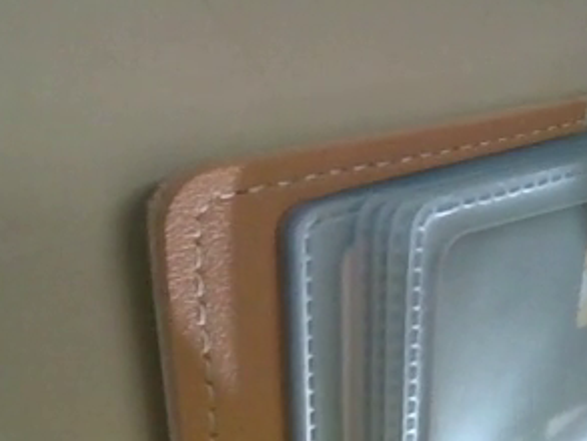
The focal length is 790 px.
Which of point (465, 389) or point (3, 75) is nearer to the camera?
point (3, 75)

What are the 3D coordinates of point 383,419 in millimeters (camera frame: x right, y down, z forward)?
(10, 21, 81)

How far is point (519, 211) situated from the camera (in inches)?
3.25

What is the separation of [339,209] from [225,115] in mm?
14

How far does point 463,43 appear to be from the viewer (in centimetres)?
8.7

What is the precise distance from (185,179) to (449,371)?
0.036 m

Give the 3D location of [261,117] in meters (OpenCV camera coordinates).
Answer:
(-0.003, -0.010, 0.076)

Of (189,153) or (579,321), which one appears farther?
(579,321)

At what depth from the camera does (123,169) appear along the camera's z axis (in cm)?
7.0

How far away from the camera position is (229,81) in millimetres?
74

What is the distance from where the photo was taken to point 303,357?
78 millimetres

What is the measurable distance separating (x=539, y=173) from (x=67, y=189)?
4.8 centimetres

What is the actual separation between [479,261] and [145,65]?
3.9 centimetres

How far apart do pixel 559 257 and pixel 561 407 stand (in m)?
0.022

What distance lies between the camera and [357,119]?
0.271 ft

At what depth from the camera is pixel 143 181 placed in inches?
2.82

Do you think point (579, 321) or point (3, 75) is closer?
point (3, 75)

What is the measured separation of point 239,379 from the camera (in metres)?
0.076

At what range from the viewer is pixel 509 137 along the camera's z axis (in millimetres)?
89

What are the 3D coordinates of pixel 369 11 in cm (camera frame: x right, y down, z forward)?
(0.8, -2.1, 8.0)
